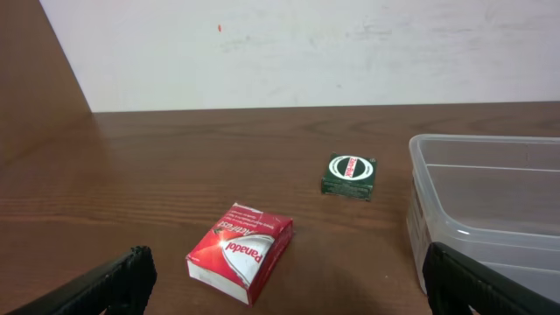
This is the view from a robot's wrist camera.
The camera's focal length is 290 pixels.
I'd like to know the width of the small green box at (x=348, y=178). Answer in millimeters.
60 mm

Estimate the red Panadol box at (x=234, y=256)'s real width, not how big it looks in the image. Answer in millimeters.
72 mm

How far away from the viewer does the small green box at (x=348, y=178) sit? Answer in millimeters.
351 mm

